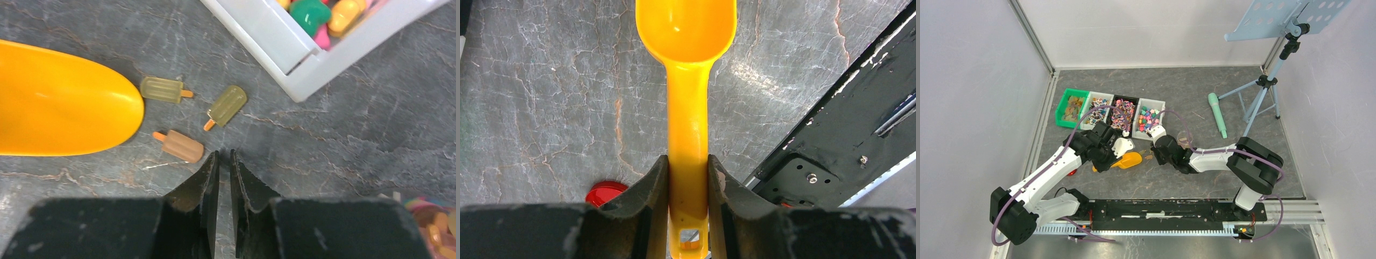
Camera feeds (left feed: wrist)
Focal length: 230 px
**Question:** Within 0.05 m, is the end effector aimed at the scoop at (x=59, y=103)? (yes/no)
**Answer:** no

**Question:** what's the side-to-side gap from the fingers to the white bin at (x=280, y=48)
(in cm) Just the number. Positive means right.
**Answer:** 2.8

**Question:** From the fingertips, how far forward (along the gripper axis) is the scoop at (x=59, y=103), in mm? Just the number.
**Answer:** 25

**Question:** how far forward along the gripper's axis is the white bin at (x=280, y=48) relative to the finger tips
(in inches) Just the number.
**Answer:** 0.9

